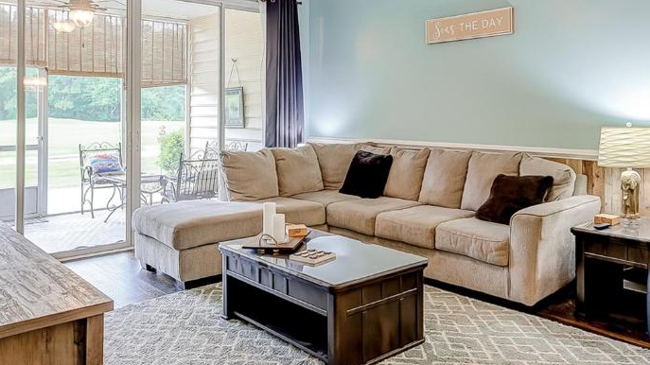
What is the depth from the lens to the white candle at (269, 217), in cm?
321.3
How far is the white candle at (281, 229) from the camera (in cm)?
316.2
